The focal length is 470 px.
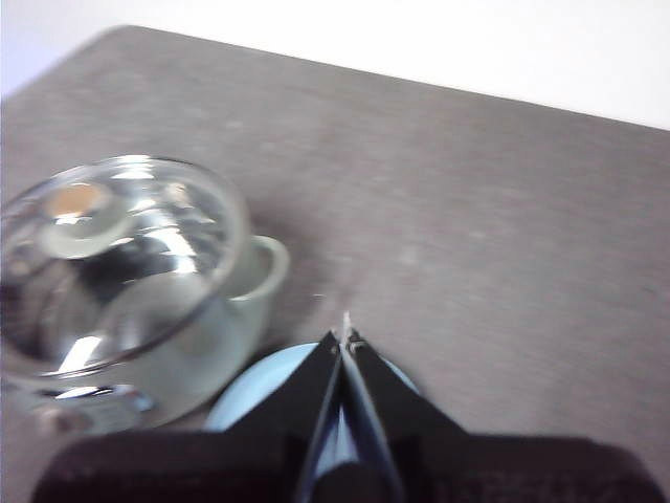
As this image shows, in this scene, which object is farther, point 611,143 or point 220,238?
point 611,143

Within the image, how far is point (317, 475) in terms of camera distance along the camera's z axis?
84 millimetres

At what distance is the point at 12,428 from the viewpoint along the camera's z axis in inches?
17.95

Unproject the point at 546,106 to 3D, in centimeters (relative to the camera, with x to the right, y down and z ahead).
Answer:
(30.6, -21.6, 71.3)

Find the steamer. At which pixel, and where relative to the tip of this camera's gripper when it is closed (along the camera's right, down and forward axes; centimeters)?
(126,284), offset (-24.6, 1.3, 40.3)

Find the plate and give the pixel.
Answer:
(262,394)

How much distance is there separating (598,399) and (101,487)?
0.481m

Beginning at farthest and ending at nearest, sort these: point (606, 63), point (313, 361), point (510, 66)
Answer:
1. point (510, 66)
2. point (606, 63)
3. point (313, 361)

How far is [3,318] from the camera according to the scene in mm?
420

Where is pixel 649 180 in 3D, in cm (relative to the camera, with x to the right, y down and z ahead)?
(38.9, -8.8, 60.2)

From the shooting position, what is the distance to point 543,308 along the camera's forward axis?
0.502 metres

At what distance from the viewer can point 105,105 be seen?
2.585ft

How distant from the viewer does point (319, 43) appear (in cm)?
81.1

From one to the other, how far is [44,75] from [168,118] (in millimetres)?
305

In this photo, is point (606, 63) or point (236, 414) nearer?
point (236, 414)

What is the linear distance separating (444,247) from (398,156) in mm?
171

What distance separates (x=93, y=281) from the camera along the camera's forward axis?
1.671 feet

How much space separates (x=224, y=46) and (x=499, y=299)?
69.3 cm

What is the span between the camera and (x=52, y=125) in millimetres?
762
